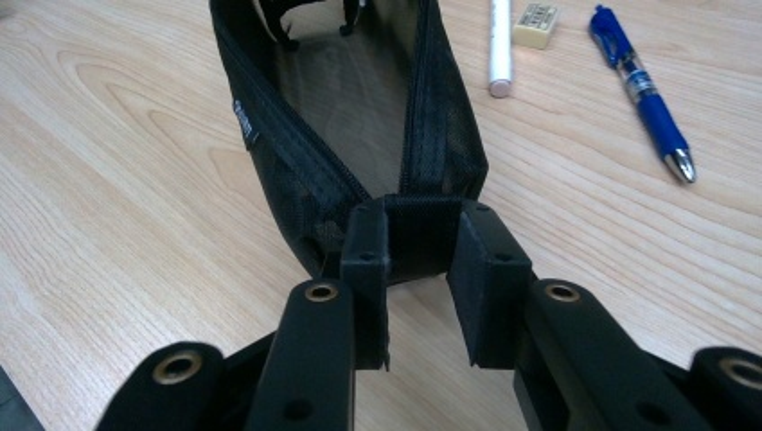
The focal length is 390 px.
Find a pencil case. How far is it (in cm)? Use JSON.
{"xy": [353, 112], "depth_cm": 22.1}
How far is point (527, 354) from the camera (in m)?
0.075
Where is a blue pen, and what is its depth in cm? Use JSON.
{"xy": [606, 31], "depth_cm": 24.2}
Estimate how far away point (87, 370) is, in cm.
15.3
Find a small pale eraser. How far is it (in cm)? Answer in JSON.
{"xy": [532, 29], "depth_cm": 24.0}
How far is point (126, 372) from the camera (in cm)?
15.1
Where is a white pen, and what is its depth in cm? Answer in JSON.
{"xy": [500, 65], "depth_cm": 22.4}
